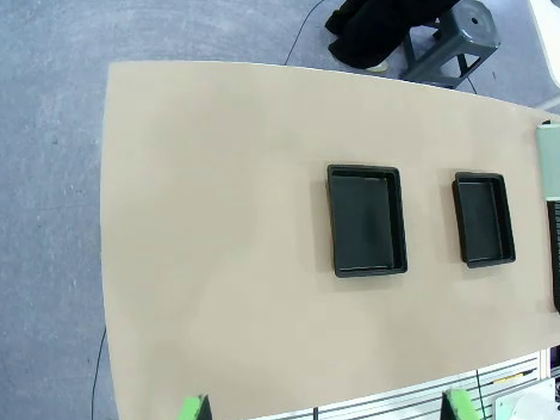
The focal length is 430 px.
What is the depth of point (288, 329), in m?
0.69
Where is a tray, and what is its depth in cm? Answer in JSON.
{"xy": [365, 192], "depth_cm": 75.4}
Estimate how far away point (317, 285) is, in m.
0.71
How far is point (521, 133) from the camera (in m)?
0.93
